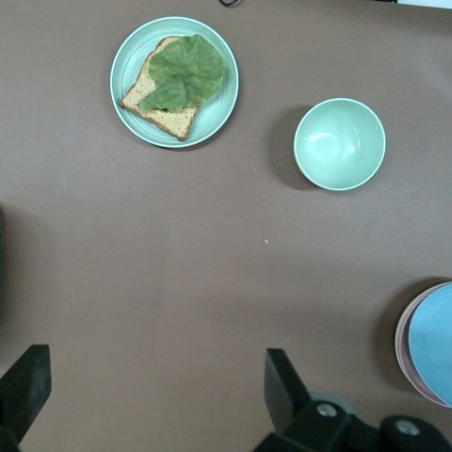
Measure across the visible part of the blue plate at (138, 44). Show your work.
Real span: about 19.8 cm
Edges: (110, 82), (238, 82)
Span in pixels = 238 - 110 = 128 px
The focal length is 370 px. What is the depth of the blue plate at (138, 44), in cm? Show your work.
Depth = focal length * real span / span in pixels = 370 * 19.8 / 128 = 57.2 cm
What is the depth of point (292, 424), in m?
0.102
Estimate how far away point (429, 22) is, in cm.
57.1
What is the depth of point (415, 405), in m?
0.609
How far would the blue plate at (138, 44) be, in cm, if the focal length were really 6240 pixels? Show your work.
Depth = focal length * real span / span in pixels = 6240 * 19.8 / 128 = 965.2 cm
